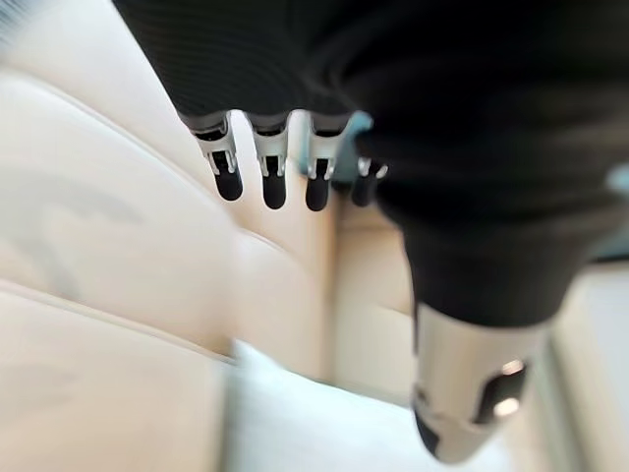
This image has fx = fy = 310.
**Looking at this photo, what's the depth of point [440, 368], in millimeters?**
70 mm

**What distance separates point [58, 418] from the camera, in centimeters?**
21.2 cm

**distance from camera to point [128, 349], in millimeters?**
258 mm

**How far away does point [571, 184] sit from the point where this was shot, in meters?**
0.045 m

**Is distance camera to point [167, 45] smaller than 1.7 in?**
No

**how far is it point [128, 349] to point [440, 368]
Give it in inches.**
10.7 in

